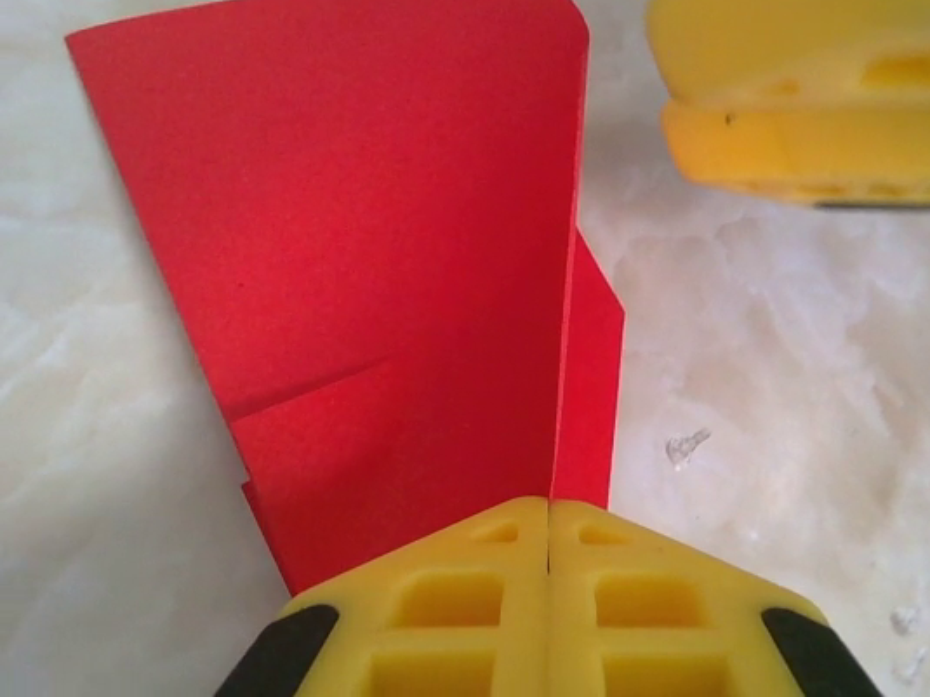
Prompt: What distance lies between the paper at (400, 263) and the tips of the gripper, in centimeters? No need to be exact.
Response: Approx. 7 centimeters

